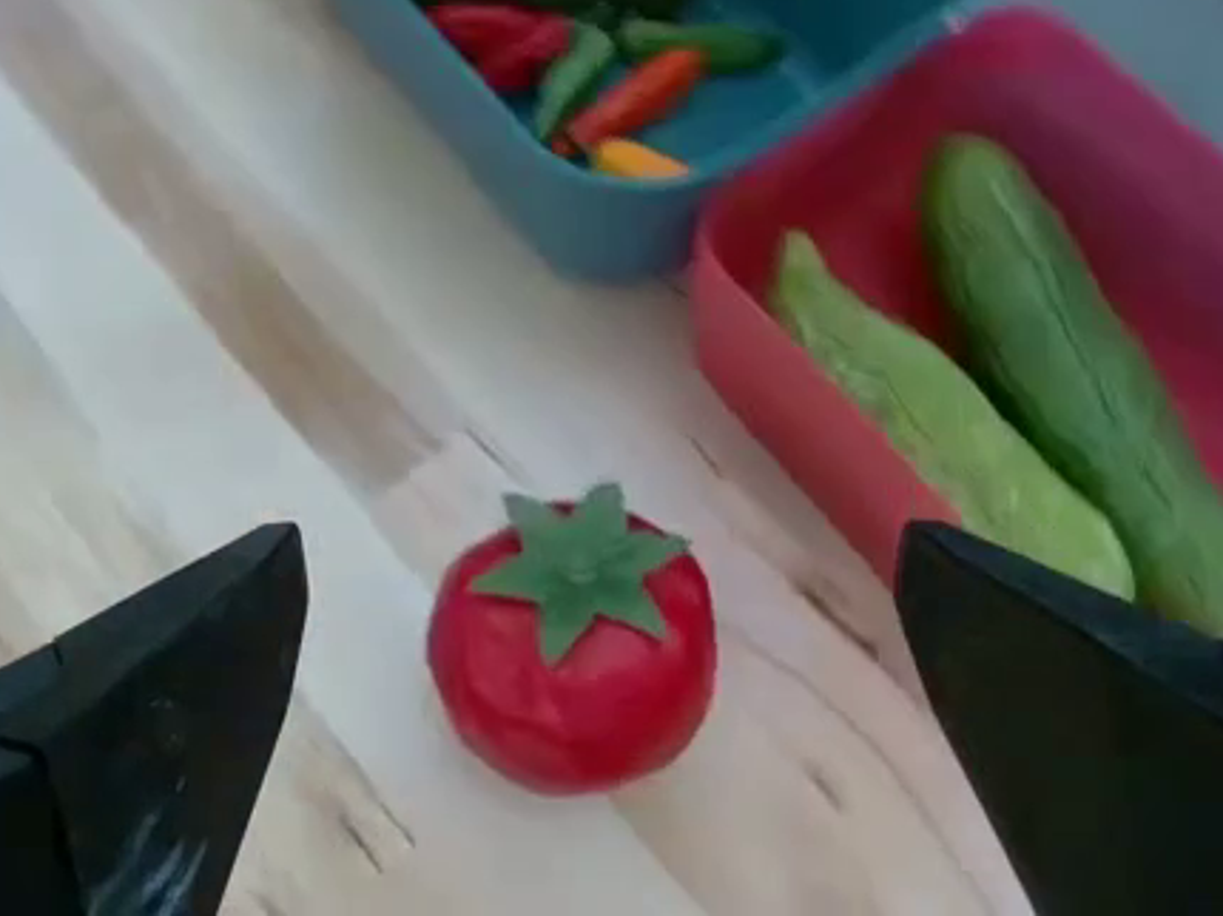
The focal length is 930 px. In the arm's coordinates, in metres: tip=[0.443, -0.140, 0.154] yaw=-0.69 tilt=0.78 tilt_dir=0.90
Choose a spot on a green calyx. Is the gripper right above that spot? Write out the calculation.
Green calyx: pixel (584, 561)
Where the gripper would land: (577, 673)
Offset right in the picture ≈ 0.002 m
Offset up in the picture ≈ 0.024 m
Picture right, in the arm's axes = (cos(yaw), sin(yaw)) = (cos(-0.69), sin(-0.69)) = (0.771, -0.637)
Picture up, in the arm's axes = (-sin(yaw), cos(yaw)) = (0.637, 0.771)
Move = offset right * picture right + offset up * picture up = 0.002 * (0.771, -0.637) + 0.024 * (0.637, 0.771) = (0.017, 0.017) m
Target = tip + move = (0.443, -0.140) + (0.017, 0.017) = (0.460, -0.123) m
Distance to move = sqrt(0.017^2 + 0.017^2) = 0.024 m
Lined up (within 0.02 m)? 0.024 >= 0.02, so no
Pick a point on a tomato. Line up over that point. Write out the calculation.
Tomato: pixel (573, 618)
Where the gripper would land: (577, 673)
Offset right in the picture ≈ -0.001 m
Offset up in the picture ≈ 0.011 m
Picture right, in the arm's axes = (cos(yaw), sin(yaw)) = (cos(-0.69), sin(-0.69)) = (0.771, -0.637)
Picture up, in the arm's axes = (-sin(yaw), cos(yaw)) = (0.637, 0.771)
Move = offset right * picture right + offset up * picture up = -0.001 * (0.771, -0.637) + 0.011 * (0.637, 0.771) = (0.006, 0.009) m
Target = tip + move = (0.443, -0.140) + (0.006, 0.009) = (0.449, -0.131) m
Distance to move = sqrt(0.006^2 + 0.009^2) = 0.011 m
Lined up before the move (within 0.02 m)? 0.011 < 0.02, so yes
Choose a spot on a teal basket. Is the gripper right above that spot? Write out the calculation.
Teal basket: pixel (857, 1)
Where the gripper would land: (577, 673)
Offset right in the picture ≈ 0.091 m
Offset up in the picture ≈ 0.204 m
Picture right, in the arm's axes = (cos(yaw), sin(yaw)) = (cos(-0.69), sin(-0.69)) = (0.771, -0.637)
Picture up, in the arm's axes = (-sin(yaw), cos(yaw)) = (0.637, 0.771)
Move = offset right * picture right + offset up * picture up = 0.091 * (0.771, -0.637) + 0.204 * (0.637, 0.771) = (0.200, 0.099) m
Target = tip + move = (0.443, -0.140) + (0.200, 0.099) = (0.643, -0.041) m
Distance to move = sqrt(0.200^2 + 0.099^2) = 0.223 m
Lined up (within 0.02 m)? 0.223 >= 0.02, so no
